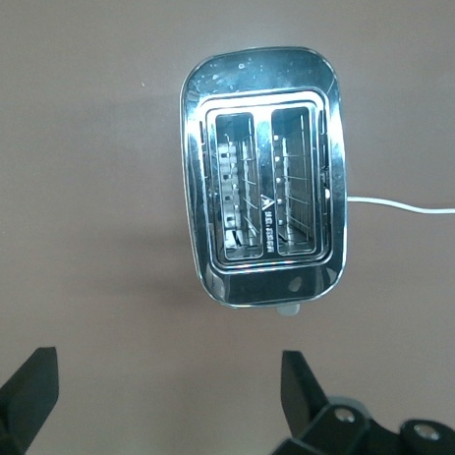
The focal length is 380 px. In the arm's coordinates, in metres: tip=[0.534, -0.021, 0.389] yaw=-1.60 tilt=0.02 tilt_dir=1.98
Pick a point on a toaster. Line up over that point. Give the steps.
Toaster: at (264, 205)
Where the gripper would land: (192, 228)
Error right in the image ≈ 0.074 m
Error up in the image ≈ 0.047 m
Image right, in the arm's axes = (cos(yaw), sin(yaw)) = (cos(-1.60), sin(-1.60)) = (-0.029, -1.000)
Image up, in the arm's axes = (-sin(yaw), cos(yaw)) = (1.000, -0.029)
Move = error right * image right + error up * image up = 0.074 * (-0.029, -1.000) + 0.047 * (1.000, -0.029) = (0.045, -0.075) m
New position = tip + move = (0.534, -0.021) + (0.045, -0.075) = (0.579, -0.096) m
Distance to move = sqrt(0.045^2 + (-0.075)^2) = 0.087 m
Lined up before the move (within 0.02 m)? 0.087 >= 0.02, so no
